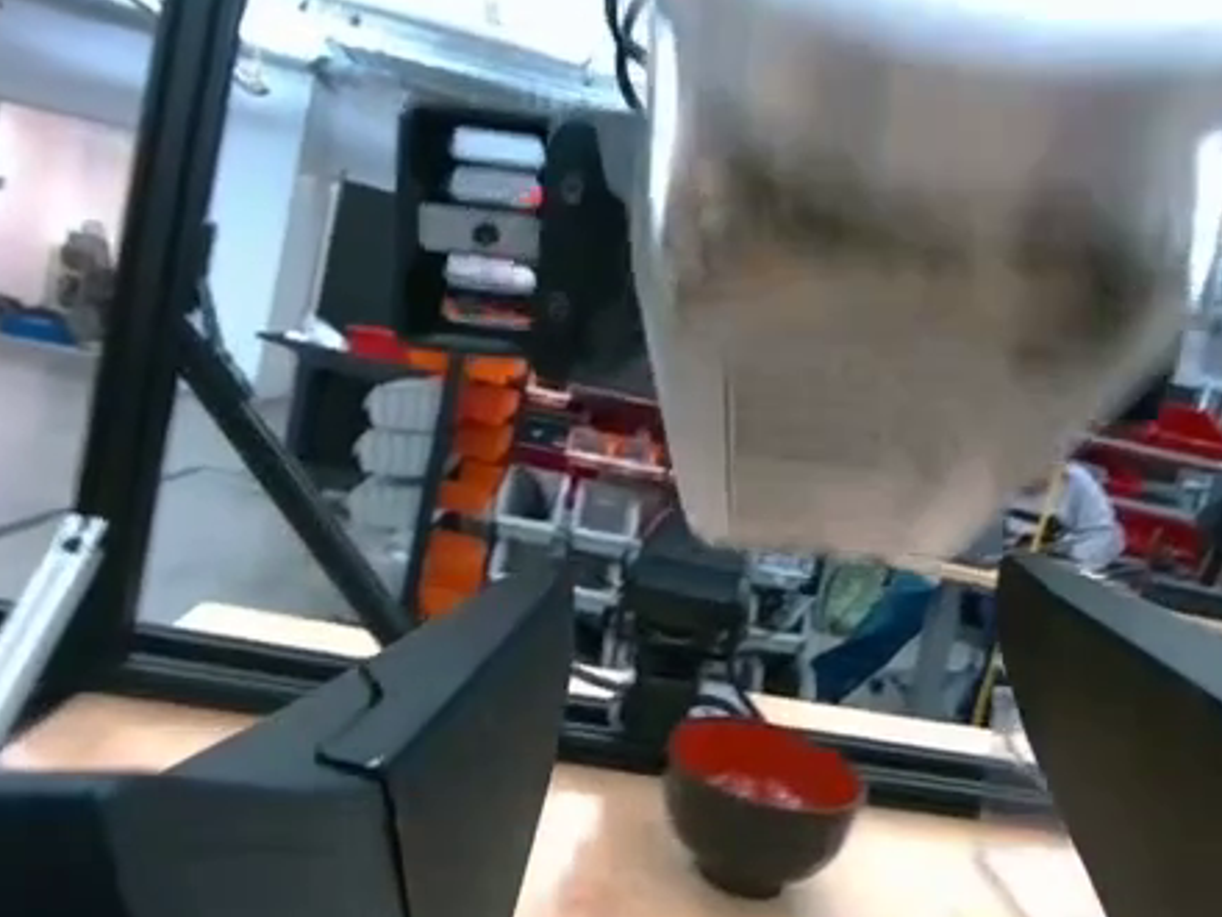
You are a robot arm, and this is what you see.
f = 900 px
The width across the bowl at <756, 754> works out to 9.8 cm.
